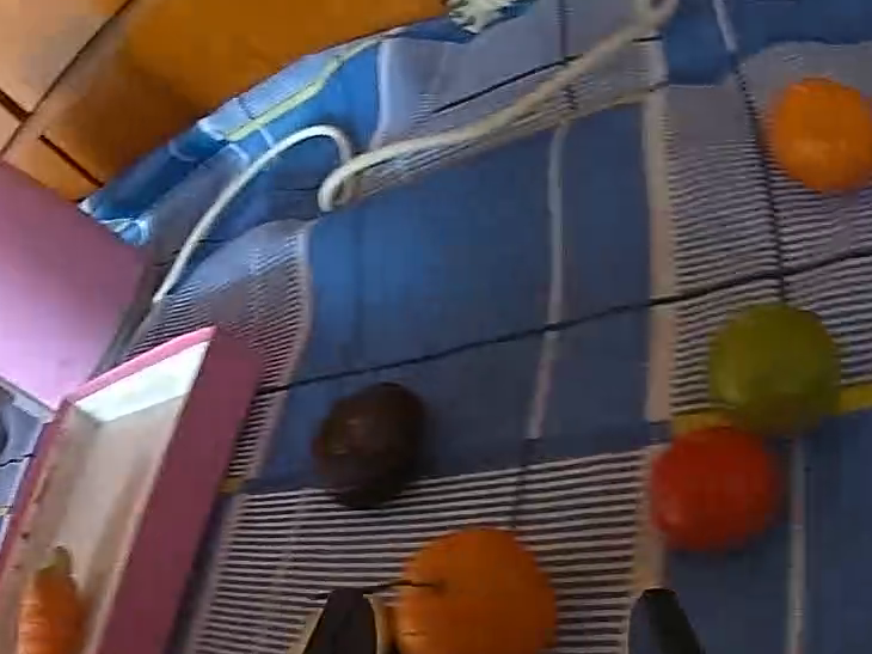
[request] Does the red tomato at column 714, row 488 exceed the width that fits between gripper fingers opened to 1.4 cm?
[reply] Yes
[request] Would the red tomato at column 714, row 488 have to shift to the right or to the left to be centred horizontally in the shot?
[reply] Left
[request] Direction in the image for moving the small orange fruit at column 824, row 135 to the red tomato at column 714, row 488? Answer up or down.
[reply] Down
